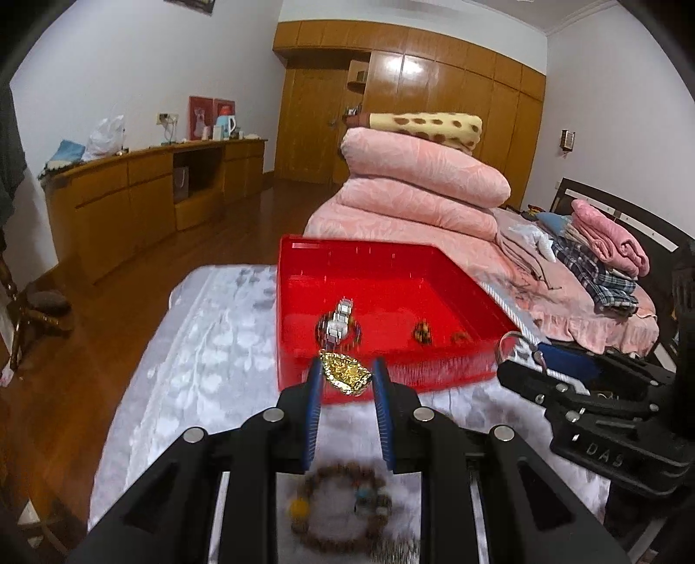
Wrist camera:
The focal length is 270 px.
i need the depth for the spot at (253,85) 233.2 cm from the camera.
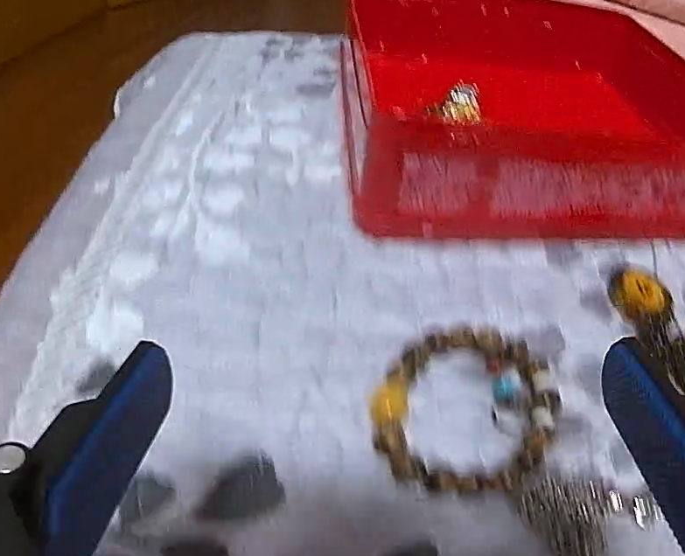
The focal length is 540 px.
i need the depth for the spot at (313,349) 21.1 cm from the camera.
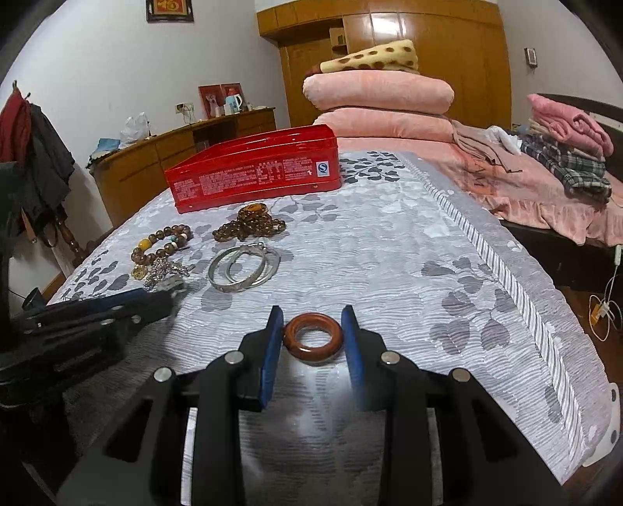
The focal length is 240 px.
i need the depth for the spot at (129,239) 27.6 cm from the camera.
